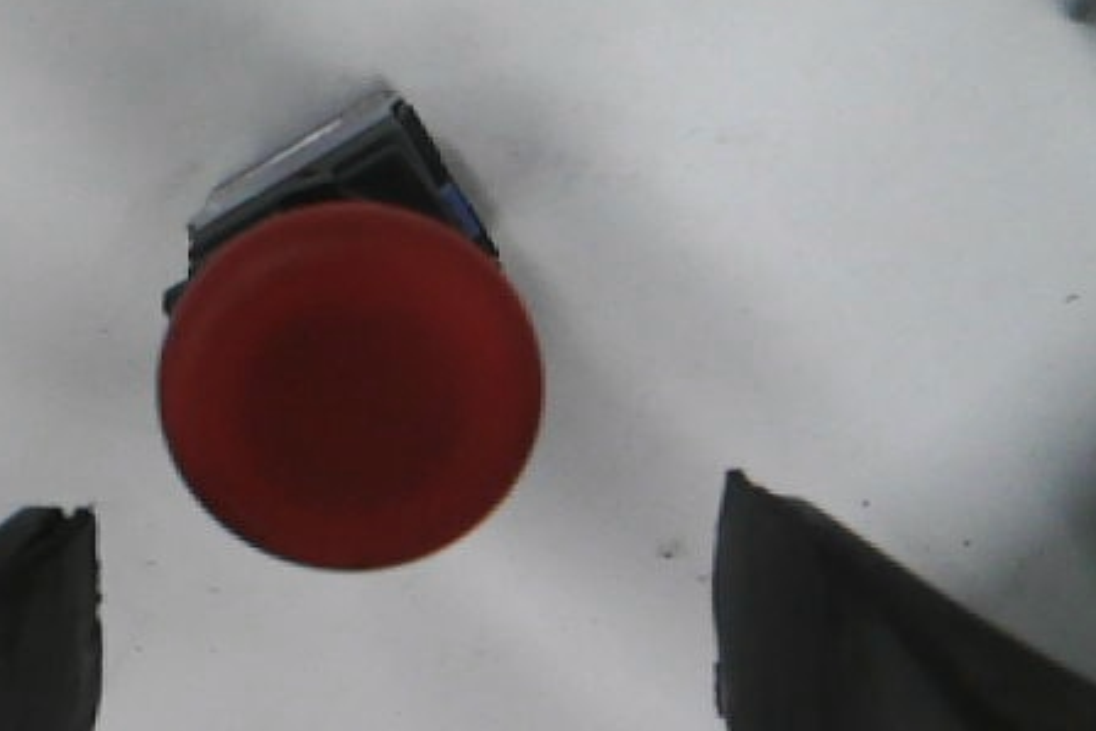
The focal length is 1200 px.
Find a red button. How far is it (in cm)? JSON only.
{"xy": [348, 382], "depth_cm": 11.8}
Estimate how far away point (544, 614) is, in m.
0.214
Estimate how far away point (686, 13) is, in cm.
18.4
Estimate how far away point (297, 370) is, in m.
0.117
